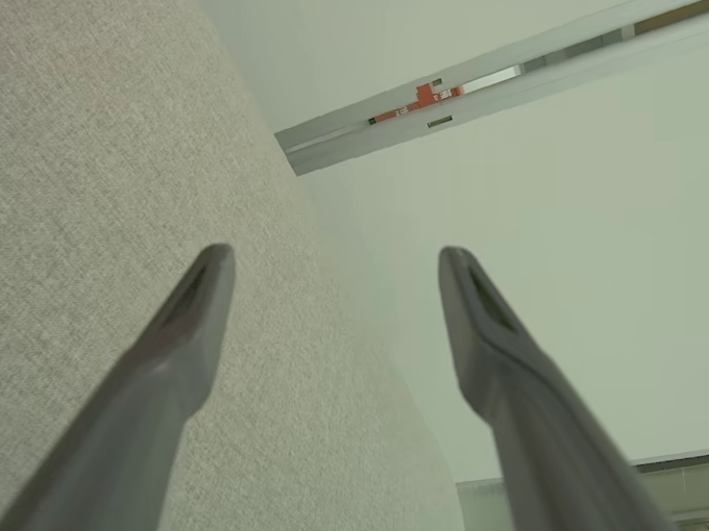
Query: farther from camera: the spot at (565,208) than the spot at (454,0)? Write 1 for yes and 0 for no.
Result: 1
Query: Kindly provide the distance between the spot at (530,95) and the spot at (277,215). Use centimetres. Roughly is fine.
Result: 47 centimeters.
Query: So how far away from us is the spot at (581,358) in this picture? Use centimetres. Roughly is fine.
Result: 102 centimeters.
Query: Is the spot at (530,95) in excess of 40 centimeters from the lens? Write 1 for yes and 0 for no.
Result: 1
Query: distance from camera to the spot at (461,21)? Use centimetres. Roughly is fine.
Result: 64 centimeters.
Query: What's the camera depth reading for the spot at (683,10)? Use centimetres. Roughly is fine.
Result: 63 centimeters.
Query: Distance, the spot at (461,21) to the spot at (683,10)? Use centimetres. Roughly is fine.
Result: 27 centimeters.
